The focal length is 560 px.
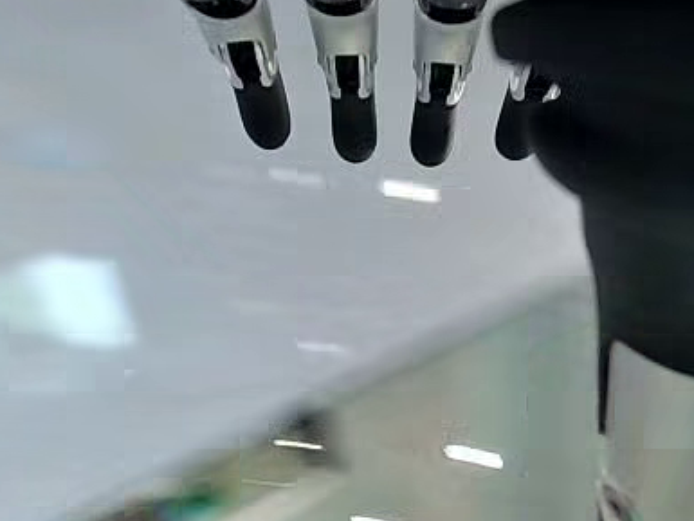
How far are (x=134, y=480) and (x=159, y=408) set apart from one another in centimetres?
7.5

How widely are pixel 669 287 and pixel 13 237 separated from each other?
21.80 inches

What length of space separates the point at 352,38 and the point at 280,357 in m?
0.588

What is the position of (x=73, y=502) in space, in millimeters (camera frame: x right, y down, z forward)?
(-260, 233, 574)

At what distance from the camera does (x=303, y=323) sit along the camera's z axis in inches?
28.19

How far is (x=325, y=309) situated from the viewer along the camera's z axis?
732mm

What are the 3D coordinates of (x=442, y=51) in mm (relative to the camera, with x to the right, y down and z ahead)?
(25, -55, 146)

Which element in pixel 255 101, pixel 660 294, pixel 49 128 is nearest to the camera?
pixel 660 294

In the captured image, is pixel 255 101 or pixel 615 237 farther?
pixel 255 101

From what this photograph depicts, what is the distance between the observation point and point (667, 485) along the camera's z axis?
7.2cm

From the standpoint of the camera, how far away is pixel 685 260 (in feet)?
0.182

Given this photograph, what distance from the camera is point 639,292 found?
62 mm

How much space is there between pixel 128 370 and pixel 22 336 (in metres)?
0.098

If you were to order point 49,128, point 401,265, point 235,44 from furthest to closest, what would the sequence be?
point 401,265 > point 49,128 > point 235,44

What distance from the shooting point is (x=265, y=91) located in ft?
0.555

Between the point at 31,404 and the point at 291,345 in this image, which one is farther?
the point at 291,345

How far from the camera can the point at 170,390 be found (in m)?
0.622

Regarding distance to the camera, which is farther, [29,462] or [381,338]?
[381,338]

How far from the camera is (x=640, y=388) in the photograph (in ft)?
0.225

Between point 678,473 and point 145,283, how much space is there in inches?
22.40

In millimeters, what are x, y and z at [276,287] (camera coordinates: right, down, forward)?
(-82, 32, 681)

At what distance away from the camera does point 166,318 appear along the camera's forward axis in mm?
605

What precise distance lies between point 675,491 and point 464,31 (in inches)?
4.34
